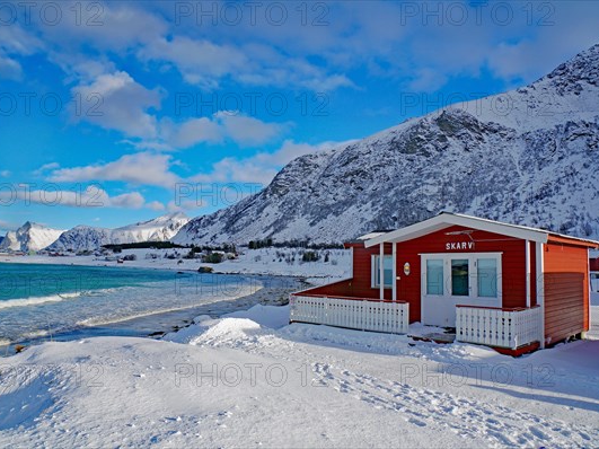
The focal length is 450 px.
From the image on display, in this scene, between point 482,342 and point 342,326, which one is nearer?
point 482,342

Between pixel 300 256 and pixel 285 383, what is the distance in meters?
59.0

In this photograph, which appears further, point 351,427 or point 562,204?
point 562,204

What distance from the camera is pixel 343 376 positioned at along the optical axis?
27.7 feet

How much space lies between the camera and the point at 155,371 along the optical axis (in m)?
7.39

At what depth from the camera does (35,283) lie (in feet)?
140

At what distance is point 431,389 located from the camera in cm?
770

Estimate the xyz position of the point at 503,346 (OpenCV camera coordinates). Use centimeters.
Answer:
(483, 290, 1076)

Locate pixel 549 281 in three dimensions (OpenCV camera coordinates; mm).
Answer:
(6721, 1534, 12252)

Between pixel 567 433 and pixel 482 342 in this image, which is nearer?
pixel 567 433

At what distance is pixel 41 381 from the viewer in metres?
7.01

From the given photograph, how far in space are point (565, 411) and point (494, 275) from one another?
18.8ft

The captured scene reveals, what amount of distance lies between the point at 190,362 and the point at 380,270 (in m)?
7.80

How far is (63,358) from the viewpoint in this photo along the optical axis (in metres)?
8.54

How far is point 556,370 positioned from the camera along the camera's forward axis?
377 inches

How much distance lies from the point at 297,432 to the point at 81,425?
7.93 ft

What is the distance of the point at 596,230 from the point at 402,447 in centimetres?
7276

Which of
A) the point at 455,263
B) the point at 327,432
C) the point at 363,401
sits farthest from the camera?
the point at 455,263

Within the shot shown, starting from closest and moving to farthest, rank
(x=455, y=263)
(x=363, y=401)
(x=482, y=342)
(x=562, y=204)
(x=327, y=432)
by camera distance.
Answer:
(x=327, y=432) → (x=363, y=401) → (x=482, y=342) → (x=455, y=263) → (x=562, y=204)

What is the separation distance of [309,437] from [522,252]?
9.19m

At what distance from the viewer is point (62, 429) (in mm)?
4852

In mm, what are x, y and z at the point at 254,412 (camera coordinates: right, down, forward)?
(-568, 2355, 5593)

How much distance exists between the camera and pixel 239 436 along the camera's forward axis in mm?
4739
